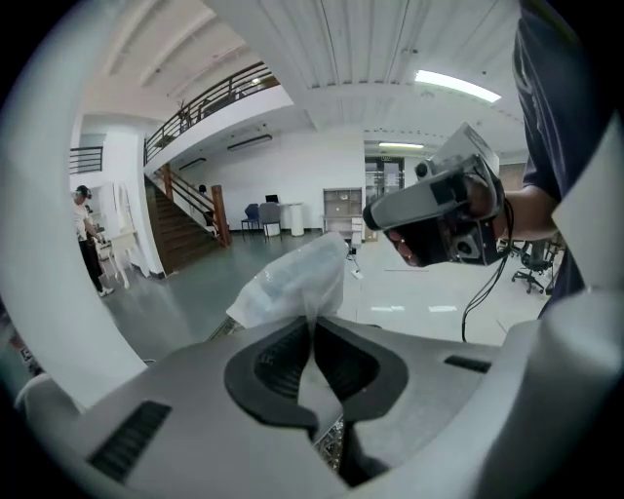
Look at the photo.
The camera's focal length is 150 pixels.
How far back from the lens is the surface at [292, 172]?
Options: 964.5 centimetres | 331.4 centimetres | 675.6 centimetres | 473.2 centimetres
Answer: 331.4 centimetres
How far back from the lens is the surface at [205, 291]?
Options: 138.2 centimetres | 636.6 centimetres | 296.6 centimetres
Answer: 138.2 centimetres
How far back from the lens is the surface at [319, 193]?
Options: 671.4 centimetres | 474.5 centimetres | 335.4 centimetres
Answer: 335.4 centimetres
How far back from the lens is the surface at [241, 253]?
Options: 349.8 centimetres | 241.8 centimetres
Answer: 241.8 centimetres
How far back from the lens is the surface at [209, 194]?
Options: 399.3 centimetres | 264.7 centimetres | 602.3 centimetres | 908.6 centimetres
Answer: 399.3 centimetres
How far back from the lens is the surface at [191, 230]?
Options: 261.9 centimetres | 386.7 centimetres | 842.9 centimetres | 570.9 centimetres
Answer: 261.9 centimetres
